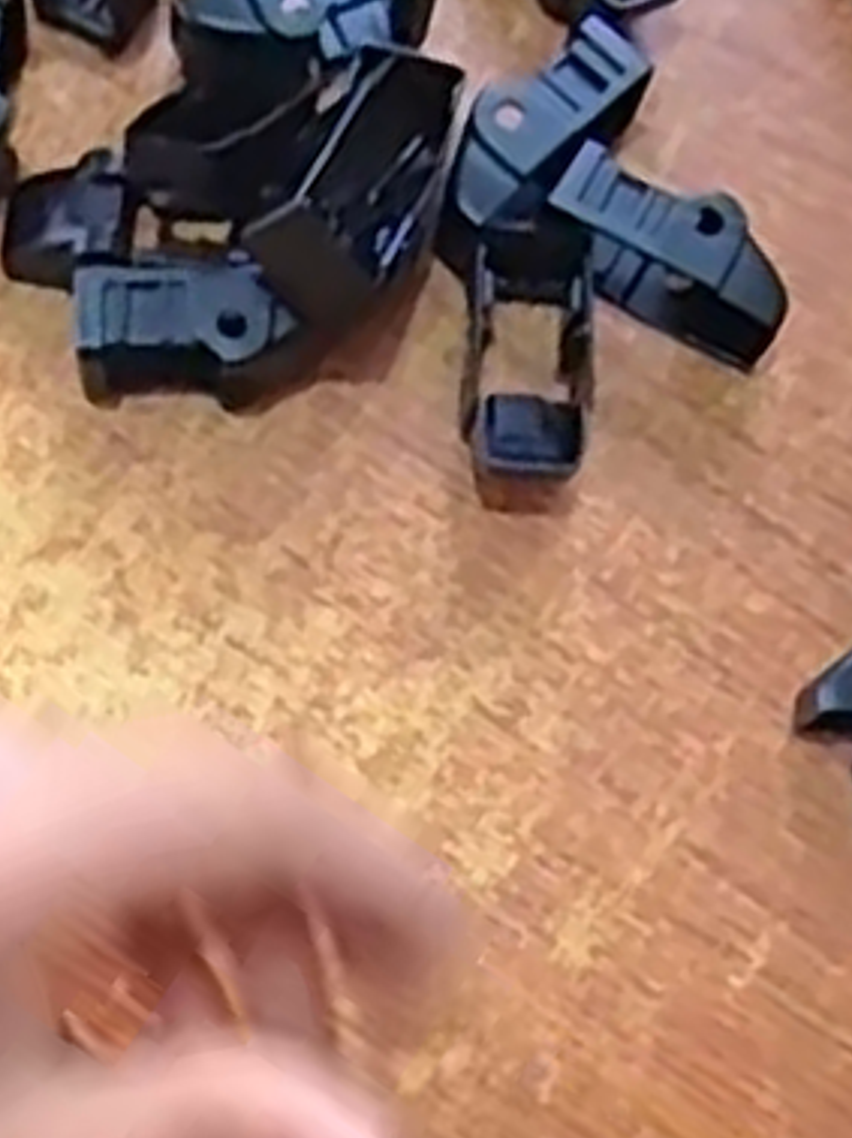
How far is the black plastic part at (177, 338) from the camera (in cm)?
34.2
